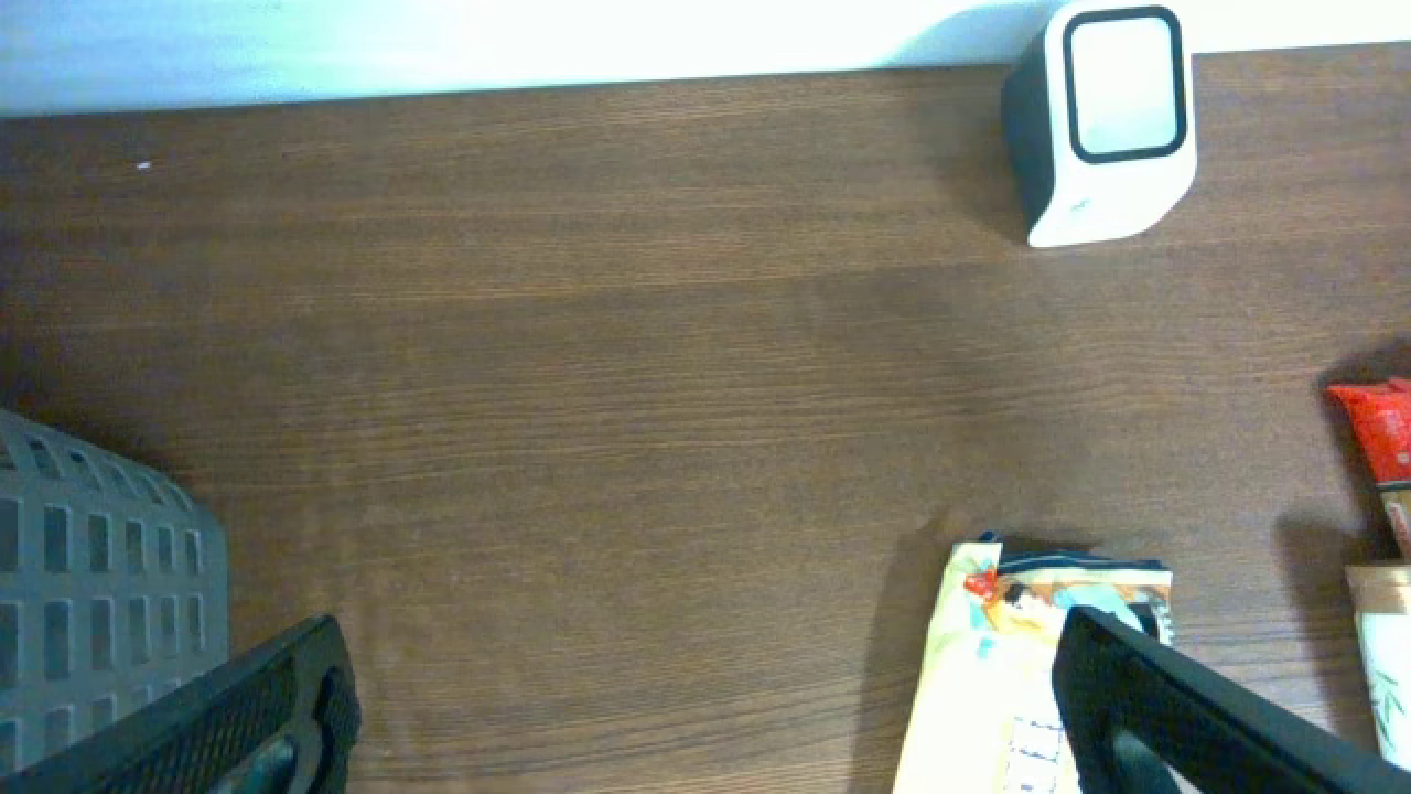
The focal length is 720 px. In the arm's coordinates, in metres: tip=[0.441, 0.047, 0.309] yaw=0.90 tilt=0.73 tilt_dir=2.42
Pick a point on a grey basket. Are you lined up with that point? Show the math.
Grey basket: pixel (91, 585)
Where the gripper would land if it went straight down: (680, 609)
Gap right in the picture ≈ -0.240 m
Gap up in the picture ≈ 0.007 m
Picture right, in the arm's axes = (cos(yaw), sin(yaw)) = (cos(0.90), sin(0.90)) = (0.622, 0.783)
Picture up, in the arm's axes = (-sin(yaw), cos(yaw)) = (-0.783, 0.622)
Move = gap right × picture right + gap up × picture up = -0.240 × (0.622, 0.783) + 0.007 × (-0.783, 0.622) = (-0.155, -0.184) m
Target = tip + move = (0.441, 0.047) + (-0.155, -0.184) = (0.286, -0.137) m
Length of the move = √((-0.155)² + (-0.184)²) = 0.241 m
Lined up (within 0.02 m)? 0.241 ≥ 0.02, so no
